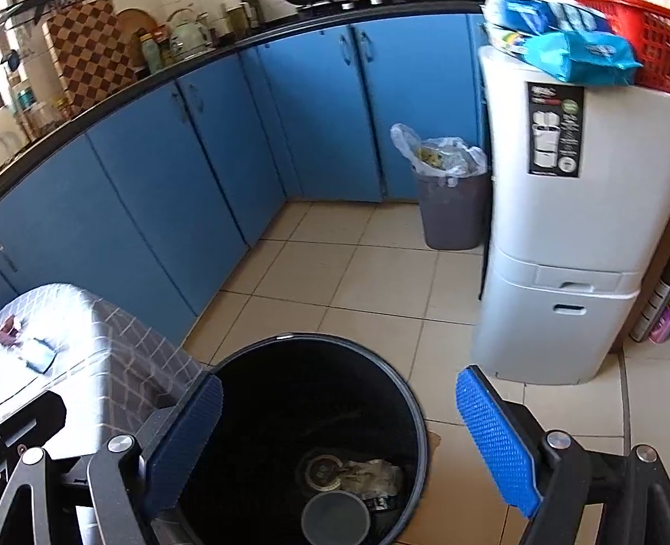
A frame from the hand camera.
please estimate depth for the metal tin at (x=323, y=473)
[centimetres] Roughly is fine.
Answer:
Roughly 42 cm.
need distance the crumpled wrapper at (x=376, y=479) to the spot at (x=327, y=445)
[centimetres] Roughly is fine.
Answer:
Roughly 9 cm.
Camera distance of the crumpled wrapper at (x=376, y=479) (centimetres)? Roughly is fine.
Answer:
Roughly 38 cm.
